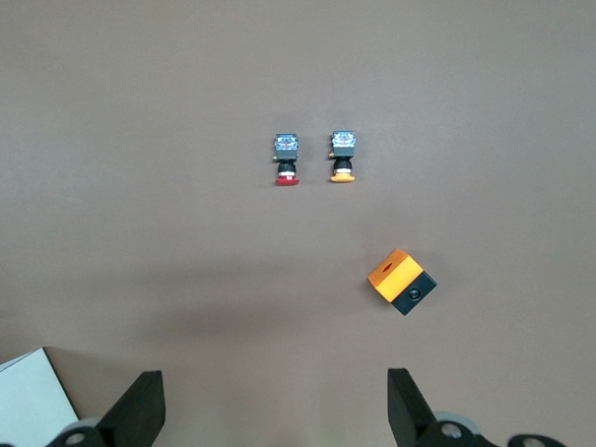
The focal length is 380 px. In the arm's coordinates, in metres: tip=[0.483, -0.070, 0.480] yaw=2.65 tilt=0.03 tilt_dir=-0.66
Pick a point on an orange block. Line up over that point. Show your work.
Orange block: at (401, 281)
Going straight down, the gripper lands at: (301, 241)
Error right in the picture ≈ 0.151 m
Error up in the picture ≈ -0.054 m
Picture right, in the arm's axes = (cos(yaw), sin(yaw)) = (cos(2.65), sin(2.65)) = (-0.882, 0.472)
Picture up, in the arm's axes = (-sin(yaw), cos(yaw)) = (-0.472, -0.882)
Move = error right × picture right + error up × picture up = 0.151 × (-0.882, 0.472) + (-0.054) × (-0.472, -0.882) = (-0.108, 0.119) m
Target = tip + move = (0.483, -0.070) + (-0.108, 0.119) = (0.375, 0.049) m
Length of the move = √((-0.108)² + 0.119²) = 0.161 m
Lined up already (within 0.02 m)? 0.161 ≥ 0.02, so no
